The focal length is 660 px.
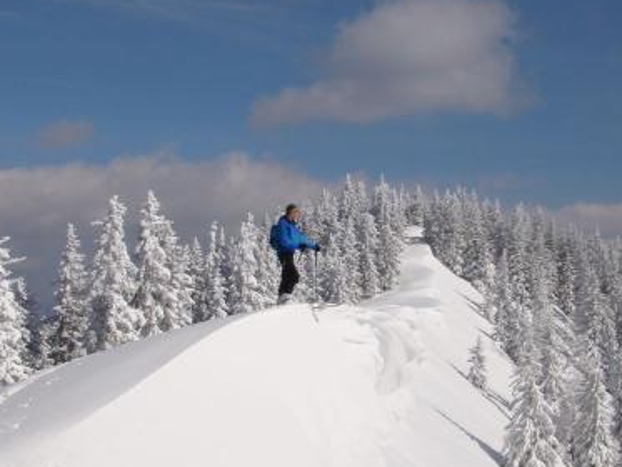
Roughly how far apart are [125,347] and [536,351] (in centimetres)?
3375

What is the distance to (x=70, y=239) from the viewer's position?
42.6 meters

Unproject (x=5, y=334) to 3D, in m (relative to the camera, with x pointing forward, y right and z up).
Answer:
(28.58, -12.79, -4.32)

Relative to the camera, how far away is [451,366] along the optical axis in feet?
178

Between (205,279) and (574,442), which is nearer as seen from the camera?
(574,442)

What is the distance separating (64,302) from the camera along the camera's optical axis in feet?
138

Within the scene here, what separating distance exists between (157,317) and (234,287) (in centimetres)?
1753

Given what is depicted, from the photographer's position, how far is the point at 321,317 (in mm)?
18616

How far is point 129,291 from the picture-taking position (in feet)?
122

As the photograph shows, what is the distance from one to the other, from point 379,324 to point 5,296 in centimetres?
1631

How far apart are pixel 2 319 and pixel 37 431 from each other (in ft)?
69.3

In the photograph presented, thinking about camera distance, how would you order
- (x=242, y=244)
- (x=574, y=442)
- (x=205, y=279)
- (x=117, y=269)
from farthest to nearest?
(x=205, y=279), (x=242, y=244), (x=574, y=442), (x=117, y=269)

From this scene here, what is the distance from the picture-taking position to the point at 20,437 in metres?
9.79

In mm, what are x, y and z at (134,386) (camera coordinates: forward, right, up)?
(10599, -2798, -2451)

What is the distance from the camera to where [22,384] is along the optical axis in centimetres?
1354

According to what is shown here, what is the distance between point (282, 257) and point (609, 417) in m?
40.8

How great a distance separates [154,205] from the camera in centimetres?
4006

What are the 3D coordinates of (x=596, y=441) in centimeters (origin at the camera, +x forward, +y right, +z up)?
(4597, 2090, -1523)

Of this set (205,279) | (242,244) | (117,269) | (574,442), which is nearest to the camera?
(117,269)

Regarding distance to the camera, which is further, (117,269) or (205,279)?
(205,279)

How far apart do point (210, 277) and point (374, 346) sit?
145 ft

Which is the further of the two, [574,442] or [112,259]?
[574,442]

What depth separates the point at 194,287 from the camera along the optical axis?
60679 millimetres
